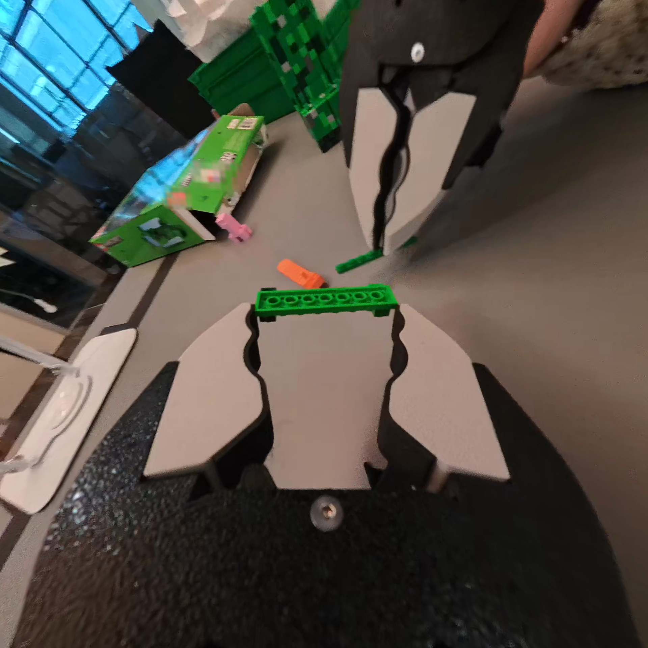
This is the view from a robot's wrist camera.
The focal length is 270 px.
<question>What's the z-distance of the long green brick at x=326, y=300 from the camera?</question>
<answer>12.4 centimetres</answer>
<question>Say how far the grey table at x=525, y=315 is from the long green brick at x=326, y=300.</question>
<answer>11.5 centimetres</answer>
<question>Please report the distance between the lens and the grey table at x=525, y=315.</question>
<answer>15.1 centimetres</answer>
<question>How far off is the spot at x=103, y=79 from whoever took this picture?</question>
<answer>358.5 centimetres</answer>
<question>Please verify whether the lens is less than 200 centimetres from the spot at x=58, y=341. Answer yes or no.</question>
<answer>no</answer>
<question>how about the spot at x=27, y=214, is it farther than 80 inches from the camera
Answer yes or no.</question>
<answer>yes</answer>
